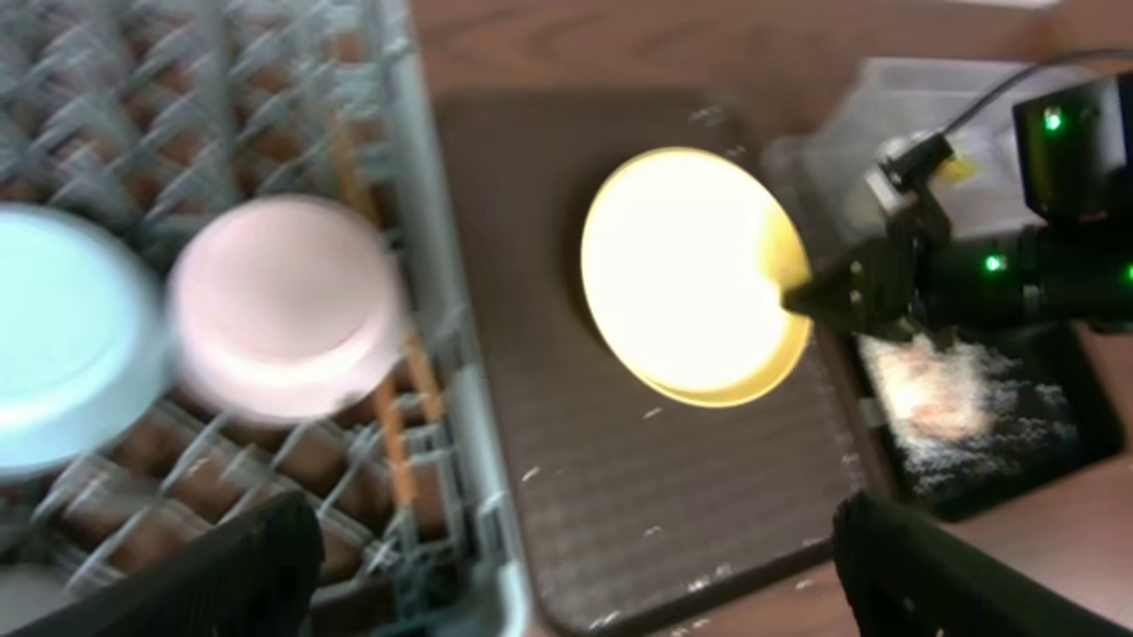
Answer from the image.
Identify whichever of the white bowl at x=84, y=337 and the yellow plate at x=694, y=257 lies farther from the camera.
the yellow plate

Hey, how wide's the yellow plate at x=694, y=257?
0.200 m

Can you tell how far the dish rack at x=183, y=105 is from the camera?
0.362 m

